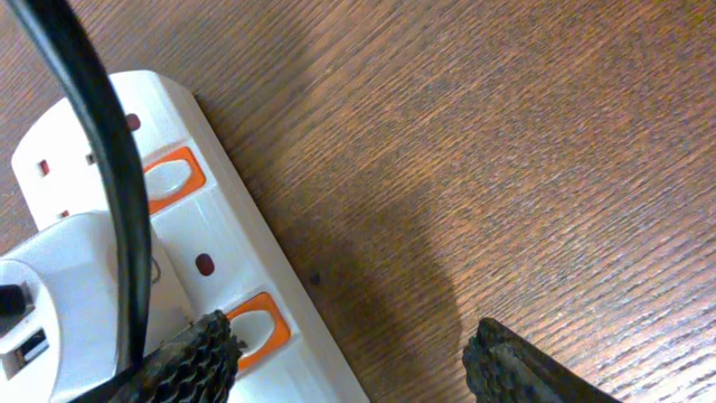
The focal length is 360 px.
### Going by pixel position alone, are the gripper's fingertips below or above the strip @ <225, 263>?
below

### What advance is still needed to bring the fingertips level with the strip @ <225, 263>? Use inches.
0.7

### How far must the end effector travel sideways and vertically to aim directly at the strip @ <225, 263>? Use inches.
left 1.5, then up 0.4

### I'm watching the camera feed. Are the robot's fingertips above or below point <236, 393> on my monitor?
above

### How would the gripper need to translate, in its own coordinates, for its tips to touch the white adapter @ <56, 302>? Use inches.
left 2.5, then up 0.8, then back 0.5

